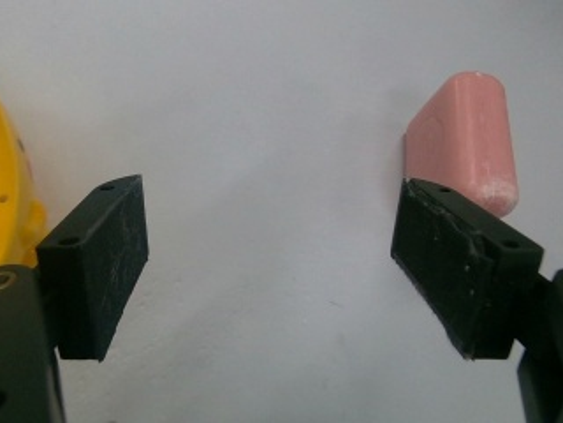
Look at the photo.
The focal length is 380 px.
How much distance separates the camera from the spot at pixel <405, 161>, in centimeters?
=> 22.7
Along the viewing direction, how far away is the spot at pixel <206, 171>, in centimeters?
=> 20.5
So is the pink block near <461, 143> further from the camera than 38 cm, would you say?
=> nope
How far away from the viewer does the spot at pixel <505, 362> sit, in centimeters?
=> 19.5
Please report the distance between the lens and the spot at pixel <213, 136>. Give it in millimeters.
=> 216
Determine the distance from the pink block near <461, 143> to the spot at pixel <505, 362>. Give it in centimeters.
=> 10.8
